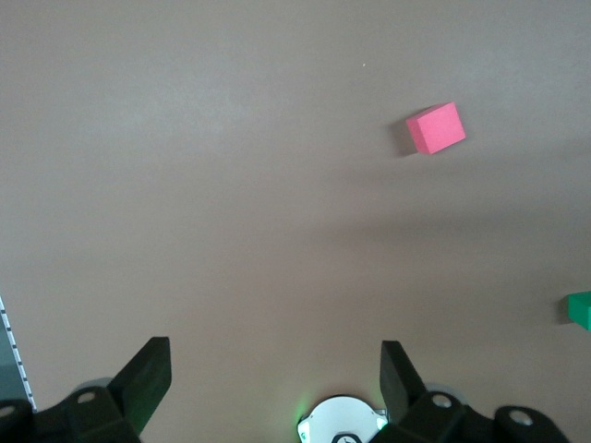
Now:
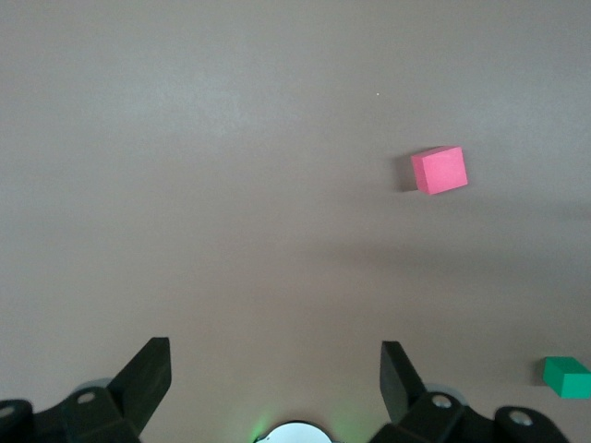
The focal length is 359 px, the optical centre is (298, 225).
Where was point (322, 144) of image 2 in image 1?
[318, 123]
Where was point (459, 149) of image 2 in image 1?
[452, 104]
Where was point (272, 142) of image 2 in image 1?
[269, 129]
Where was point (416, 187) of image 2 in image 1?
[416, 149]
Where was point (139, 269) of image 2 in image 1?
[162, 274]
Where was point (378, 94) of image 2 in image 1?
[364, 65]
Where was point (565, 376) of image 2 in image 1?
[589, 309]
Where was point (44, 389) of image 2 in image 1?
hidden
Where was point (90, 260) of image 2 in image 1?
[114, 274]
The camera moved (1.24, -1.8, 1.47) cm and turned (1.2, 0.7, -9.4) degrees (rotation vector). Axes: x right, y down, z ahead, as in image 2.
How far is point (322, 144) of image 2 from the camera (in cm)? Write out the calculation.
Same point in image 1: (318, 123)
Lens distortion: small
Corrected for the turn = (318, 123) rotated by (-1.2, -0.7, 9.4) degrees = (329, 135)
Disparity in y = 135 − 144 = -9 px, too small to triangulate
Depth ≈ 59.3 cm
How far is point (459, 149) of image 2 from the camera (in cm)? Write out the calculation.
Same point in image 1: (452, 104)
Lens distortion: small
Corrected for the turn = (452, 104) rotated by (-1.2, -0.7, 9.4) degrees = (463, 139)
Disparity in y = 139 − 149 = -10 px
Pixels from centre = 139 − 225 = -86 px
Depth = (focal length × move down − pixels from centre × move ahead) / disparity = (359 × (-1.8) − (-86) × 1.47) / (-10) = (-646.2 − (-126.42)) / (-10) = -519.78 / (-10) = 52.0 cm
